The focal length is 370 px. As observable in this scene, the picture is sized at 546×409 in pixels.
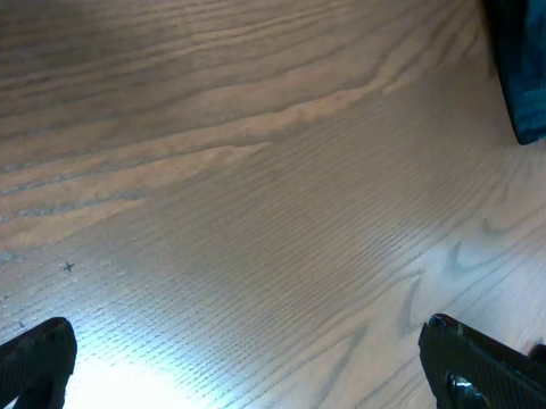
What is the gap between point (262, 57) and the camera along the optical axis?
11.19 inches

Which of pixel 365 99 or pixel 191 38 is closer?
pixel 191 38

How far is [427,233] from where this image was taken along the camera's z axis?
15.25 inches

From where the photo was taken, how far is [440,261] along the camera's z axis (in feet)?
1.310

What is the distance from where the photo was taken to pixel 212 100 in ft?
0.853

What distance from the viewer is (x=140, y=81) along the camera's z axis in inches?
9.14

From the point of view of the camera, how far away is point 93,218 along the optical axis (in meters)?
0.215

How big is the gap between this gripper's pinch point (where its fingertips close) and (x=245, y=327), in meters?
0.184

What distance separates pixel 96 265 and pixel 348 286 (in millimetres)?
207

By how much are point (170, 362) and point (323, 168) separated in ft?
0.622

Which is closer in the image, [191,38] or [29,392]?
[29,392]

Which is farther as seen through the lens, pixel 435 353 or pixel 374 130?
pixel 374 130

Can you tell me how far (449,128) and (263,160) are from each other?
0.245m

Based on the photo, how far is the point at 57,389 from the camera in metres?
0.084

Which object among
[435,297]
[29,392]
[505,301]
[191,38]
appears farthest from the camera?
[505,301]

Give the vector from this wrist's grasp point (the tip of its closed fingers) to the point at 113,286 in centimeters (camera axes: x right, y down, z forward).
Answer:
(-9.0, 1.7, 12.4)

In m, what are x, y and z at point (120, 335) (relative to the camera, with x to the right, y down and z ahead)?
(-0.094, 0.081, 0.220)

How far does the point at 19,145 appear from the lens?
0.194 meters

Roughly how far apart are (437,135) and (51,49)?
360 millimetres

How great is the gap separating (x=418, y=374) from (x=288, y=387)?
160mm

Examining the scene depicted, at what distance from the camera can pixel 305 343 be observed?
29.9cm

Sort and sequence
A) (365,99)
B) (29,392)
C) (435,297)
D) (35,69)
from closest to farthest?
(29,392), (35,69), (365,99), (435,297)

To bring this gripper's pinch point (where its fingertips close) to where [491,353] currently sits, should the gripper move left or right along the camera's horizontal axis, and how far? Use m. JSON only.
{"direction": "right", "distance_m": 0.049}

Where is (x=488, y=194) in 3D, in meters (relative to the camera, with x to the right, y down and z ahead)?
(0.255, -0.011, 0.453)

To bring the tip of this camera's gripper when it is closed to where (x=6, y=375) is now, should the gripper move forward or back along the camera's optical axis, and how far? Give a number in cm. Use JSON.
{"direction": "back", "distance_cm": 2.8}

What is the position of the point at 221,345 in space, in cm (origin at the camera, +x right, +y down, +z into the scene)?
(-3.7, 10.0, 25.8)

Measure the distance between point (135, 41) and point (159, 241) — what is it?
13.0 centimetres
